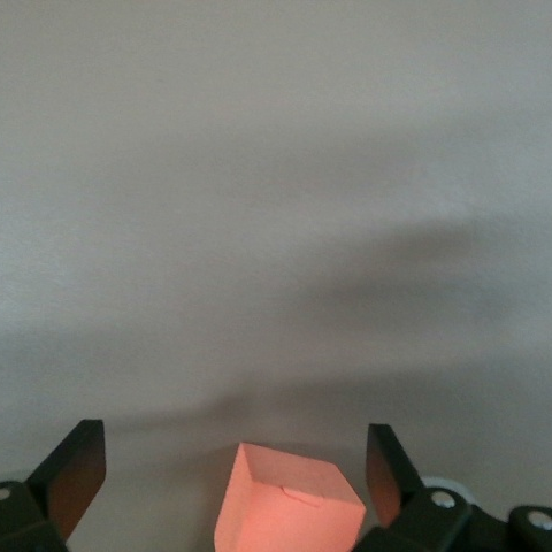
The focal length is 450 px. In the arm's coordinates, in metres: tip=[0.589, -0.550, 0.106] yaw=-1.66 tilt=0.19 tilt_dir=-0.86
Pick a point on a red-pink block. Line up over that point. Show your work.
Red-pink block: pixel (290, 503)
Spot straight below the gripper: (225, 391)
Gap right in the picture ~ 0.028 m
Gap up in the picture ~ -0.043 m
Picture right, in the arm's axes = (cos(yaw), sin(yaw)) = (cos(-1.66), sin(-1.66)) = (-0.089, -0.996)
Picture up, in the arm's axes = (-sin(yaw), cos(yaw)) = (0.996, -0.089)
Move = gap right * picture right + gap up * picture up = 0.028 * (-0.089, -0.996) + (-0.043) * (0.996, -0.089) = (-0.045, -0.024) m
New position = tip + move = (0.589, -0.550) + (-0.045, -0.024) = (0.544, -0.574) m
Distance to move = sqrt((-0.045)**2 + (-0.024)**2) = 0.051 m
Lined up to begin with (within 0.02 m)? 0.051 >= 0.02, so no
